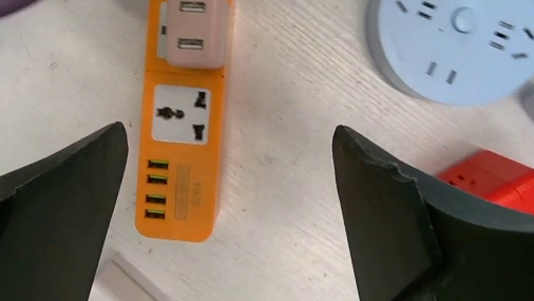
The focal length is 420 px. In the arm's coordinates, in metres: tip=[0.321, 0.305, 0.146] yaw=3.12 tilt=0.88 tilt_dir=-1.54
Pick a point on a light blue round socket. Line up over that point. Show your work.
Light blue round socket: pixel (460, 27)
Going straight down, the gripper lands at: (249, 112)
Offset right in the image ≈ 0.124 m
Offset up in the image ≈ 0.052 m
Image right, in the arm's axes = (cos(yaw), sin(yaw)) = (cos(3.12), sin(3.12)) = (-1.000, 0.022)
Image up, in the arm's axes = (-sin(yaw), cos(yaw)) = (-0.022, -1.000)
Move = offset right × image right + offset up × image up = 0.124 × (-1.000, 0.022) + 0.052 × (-0.022, -1.000) = (-0.125, -0.049) m
Target = tip + move = (0.321, 0.305) + (-0.125, -0.049) = (0.196, 0.256) m
Distance to move = √((-0.125)² + (-0.049)²) = 0.134 m
Lined up to begin with (within 0.02 m)? 0.134 ≥ 0.02, so no
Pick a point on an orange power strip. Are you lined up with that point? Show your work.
Orange power strip: pixel (184, 99)
Going straight down, the gripper lands at: (249, 112)
Offset right in the image ≈ -0.036 m
Offset up in the image ≈ 0.008 m
Image right, in the arm's axes = (cos(yaw), sin(yaw)) = (cos(3.12), sin(3.12)) = (-1.000, 0.022)
Image up, in the arm's axes = (-sin(yaw), cos(yaw)) = (-0.022, -1.000)
Move = offset right × image right + offset up × image up = -0.036 × (-1.000, 0.022) + 0.008 × (-0.022, -1.000) = (0.036, -0.009) m
Target = tip + move = (0.321, 0.305) + (0.036, -0.009) = (0.357, 0.296) m
Distance to move = √(0.036² + (-0.009)²) = 0.037 m
Lined up (within 0.02 m)? 0.037 ≥ 0.02, so no
